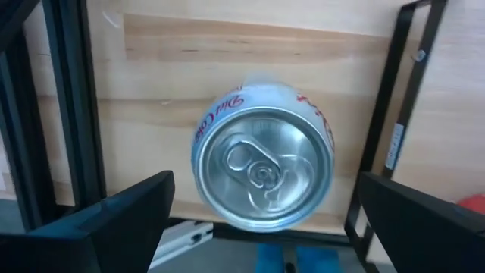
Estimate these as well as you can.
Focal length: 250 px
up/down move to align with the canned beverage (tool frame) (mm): up: 20
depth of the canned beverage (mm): 98
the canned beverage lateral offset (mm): left: 3
